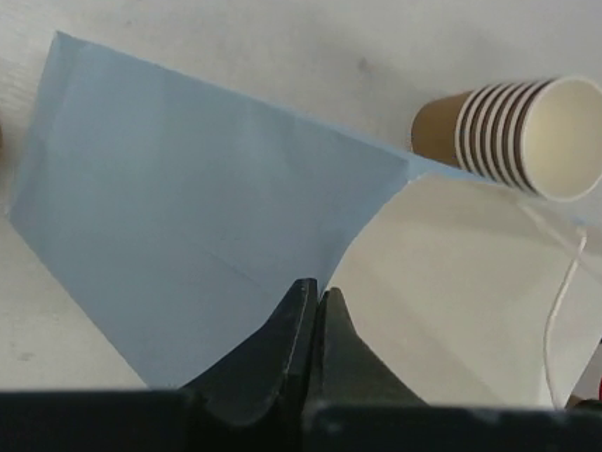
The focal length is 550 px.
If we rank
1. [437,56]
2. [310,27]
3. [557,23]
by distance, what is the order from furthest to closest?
[557,23]
[437,56]
[310,27]

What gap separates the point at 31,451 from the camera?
0.032 meters

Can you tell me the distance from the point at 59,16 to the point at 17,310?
21.0cm

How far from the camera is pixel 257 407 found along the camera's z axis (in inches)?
2.74

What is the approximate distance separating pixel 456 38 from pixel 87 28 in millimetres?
329

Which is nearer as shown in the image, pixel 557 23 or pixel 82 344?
pixel 82 344

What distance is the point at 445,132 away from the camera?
45.2 centimetres

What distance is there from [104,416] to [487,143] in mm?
400

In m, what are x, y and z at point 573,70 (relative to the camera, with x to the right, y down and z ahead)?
(0.303, -0.173, 0.595)

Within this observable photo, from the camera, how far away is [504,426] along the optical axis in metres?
0.032

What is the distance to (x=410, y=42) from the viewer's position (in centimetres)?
50.6

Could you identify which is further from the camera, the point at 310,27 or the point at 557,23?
the point at 557,23

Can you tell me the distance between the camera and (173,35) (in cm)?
42.3

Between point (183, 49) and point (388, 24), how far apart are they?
0.613 ft

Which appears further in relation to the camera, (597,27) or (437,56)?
(597,27)

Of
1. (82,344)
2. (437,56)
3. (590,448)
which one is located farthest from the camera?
(437,56)

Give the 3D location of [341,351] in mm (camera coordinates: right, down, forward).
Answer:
(7, 22, 95)

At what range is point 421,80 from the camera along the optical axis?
1.698 feet

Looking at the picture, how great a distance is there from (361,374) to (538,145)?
1.118 ft

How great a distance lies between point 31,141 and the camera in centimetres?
37.8

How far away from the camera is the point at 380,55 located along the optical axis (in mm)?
496

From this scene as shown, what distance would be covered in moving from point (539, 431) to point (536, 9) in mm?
626

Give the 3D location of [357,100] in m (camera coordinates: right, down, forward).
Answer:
(0.051, -0.112, 0.493)
